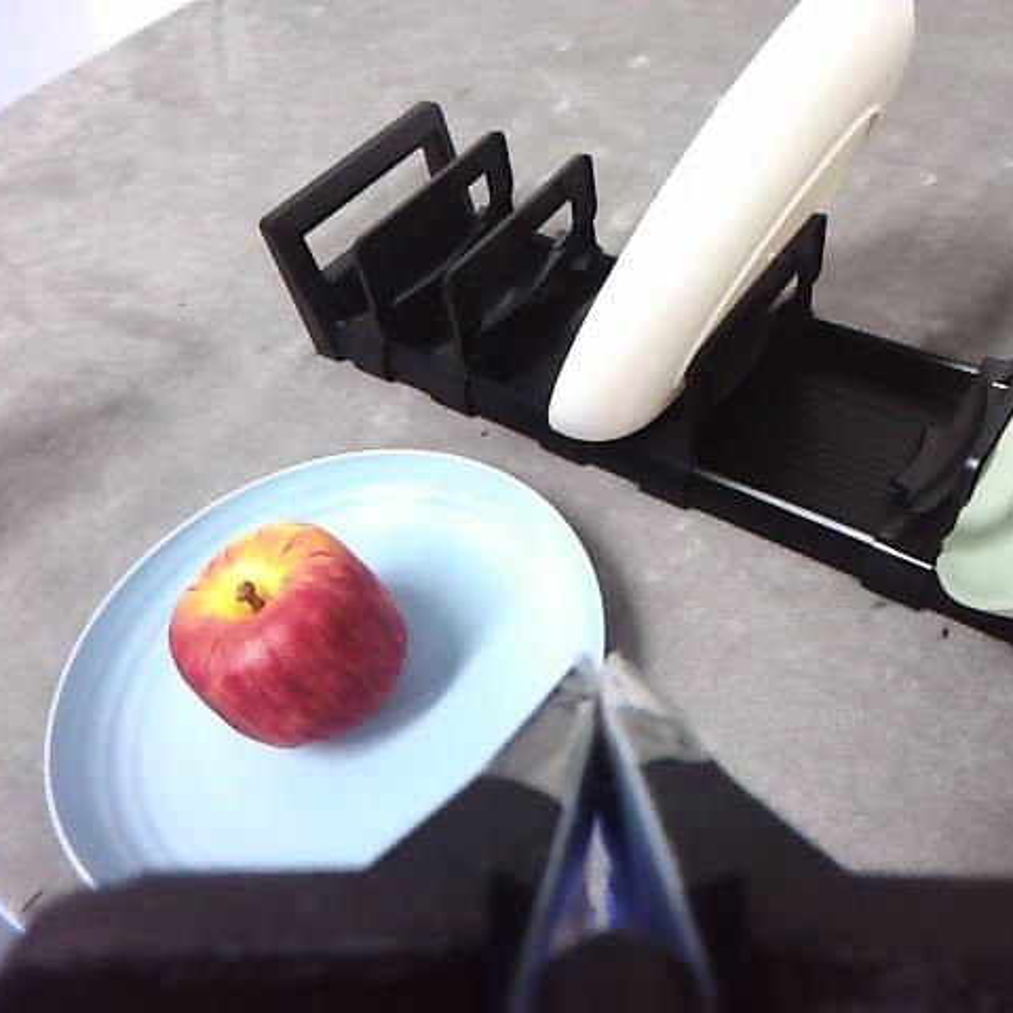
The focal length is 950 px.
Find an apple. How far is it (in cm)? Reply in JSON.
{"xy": [288, 636], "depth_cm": 29.3}
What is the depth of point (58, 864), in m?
0.330
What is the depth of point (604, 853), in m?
0.114
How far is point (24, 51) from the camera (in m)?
0.735
